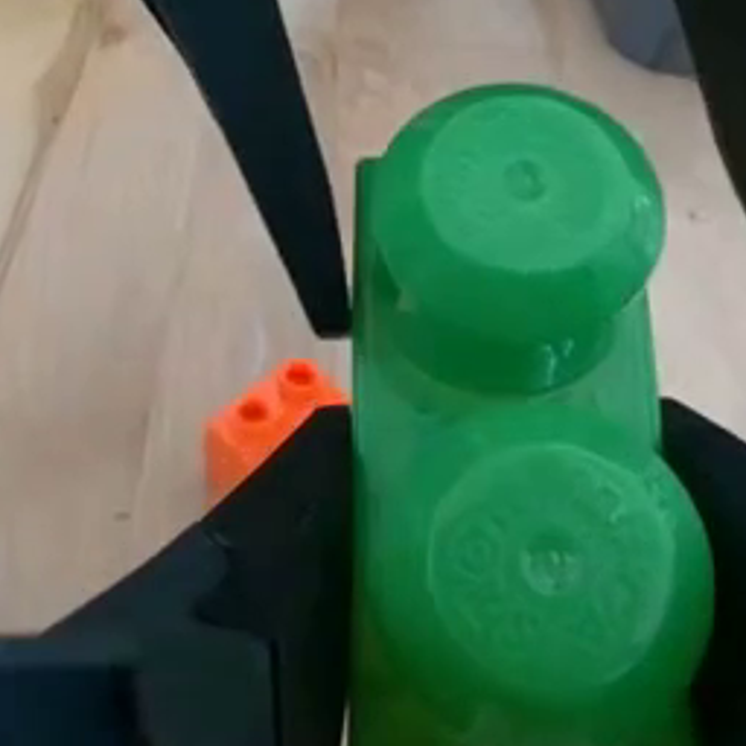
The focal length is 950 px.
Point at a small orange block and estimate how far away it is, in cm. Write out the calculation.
Pixel: (254, 423)
Edge pixels: (209, 463), (322, 376)
Size in pixels = √((322 − 209)² + (463 − 376)²) = 143 px
Physical size ≈ 3.3 cm
Depth = focal length × physical size ÷ size in pixels = 950 × 3.3 ÷ 143 = 21.9 cm
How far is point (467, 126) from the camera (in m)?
0.084
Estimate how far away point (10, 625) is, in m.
0.193
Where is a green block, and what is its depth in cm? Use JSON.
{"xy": [534, 552], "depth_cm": 6.8}
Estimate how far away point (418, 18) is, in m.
0.407
